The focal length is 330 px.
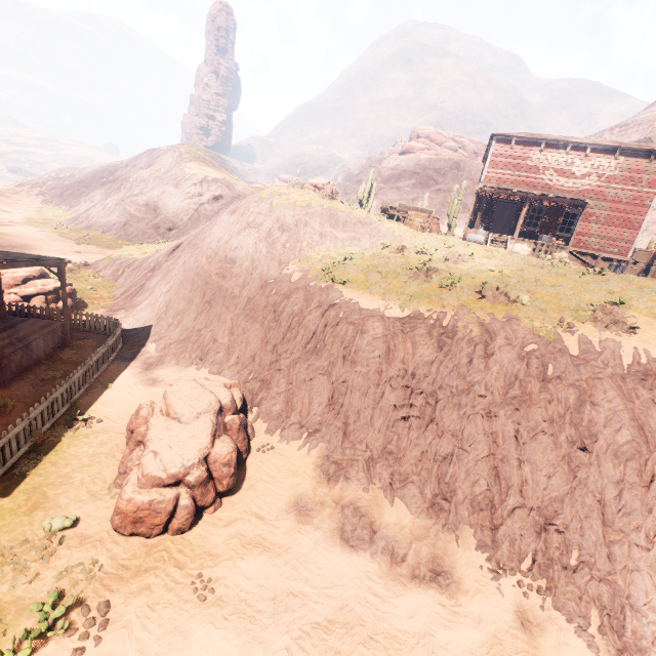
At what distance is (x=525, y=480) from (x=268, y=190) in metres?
19.3

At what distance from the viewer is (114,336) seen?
14.2 metres

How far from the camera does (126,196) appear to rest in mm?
43562

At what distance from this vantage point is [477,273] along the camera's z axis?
1508 cm

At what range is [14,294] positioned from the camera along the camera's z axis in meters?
16.2

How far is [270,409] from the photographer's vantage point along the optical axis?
1165cm

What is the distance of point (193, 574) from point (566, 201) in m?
25.1

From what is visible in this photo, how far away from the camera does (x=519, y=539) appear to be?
26.6 feet

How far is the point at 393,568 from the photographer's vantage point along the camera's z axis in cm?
762

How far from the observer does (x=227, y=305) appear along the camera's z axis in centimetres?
1545

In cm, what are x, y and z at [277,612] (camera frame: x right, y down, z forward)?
(-99, 554, 638)

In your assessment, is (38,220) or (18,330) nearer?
(18,330)

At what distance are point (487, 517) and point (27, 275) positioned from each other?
2231 centimetres

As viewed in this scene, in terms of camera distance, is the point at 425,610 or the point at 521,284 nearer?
the point at 425,610

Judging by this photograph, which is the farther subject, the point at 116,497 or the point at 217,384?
the point at 217,384

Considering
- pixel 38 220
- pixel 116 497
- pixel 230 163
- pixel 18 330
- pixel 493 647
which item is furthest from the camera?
pixel 230 163

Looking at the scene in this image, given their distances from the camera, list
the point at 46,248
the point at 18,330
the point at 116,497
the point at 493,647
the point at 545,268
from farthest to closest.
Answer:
the point at 46,248 → the point at 545,268 → the point at 18,330 → the point at 116,497 → the point at 493,647

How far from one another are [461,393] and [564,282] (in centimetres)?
830

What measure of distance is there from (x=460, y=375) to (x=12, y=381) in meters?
15.1

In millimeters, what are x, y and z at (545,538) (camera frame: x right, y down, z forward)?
(5302, 5127, 7984)

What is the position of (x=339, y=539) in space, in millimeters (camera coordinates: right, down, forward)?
(289, 5188, 8039)

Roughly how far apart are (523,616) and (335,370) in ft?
24.8

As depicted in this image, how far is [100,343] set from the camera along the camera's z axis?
1517 centimetres
